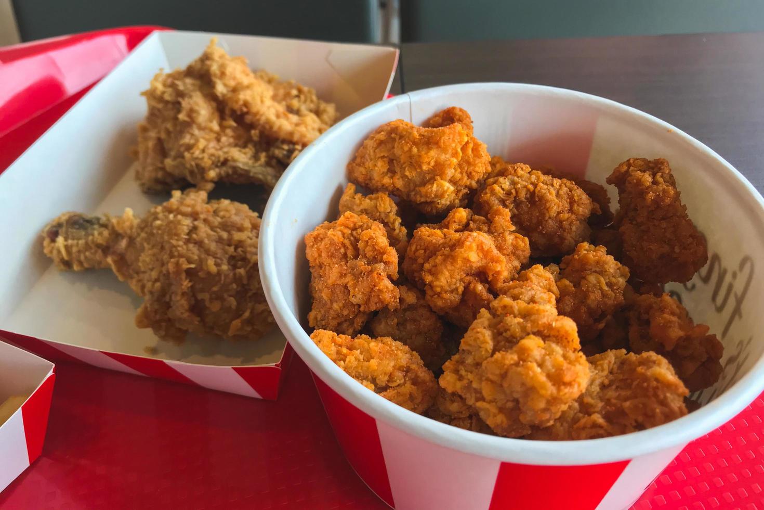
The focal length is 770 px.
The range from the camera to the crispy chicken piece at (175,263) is 373 mm.
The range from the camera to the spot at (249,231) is 395 mm.
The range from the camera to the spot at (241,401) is 360 mm.
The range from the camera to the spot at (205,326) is 381 mm.
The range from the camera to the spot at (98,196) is 484 mm.
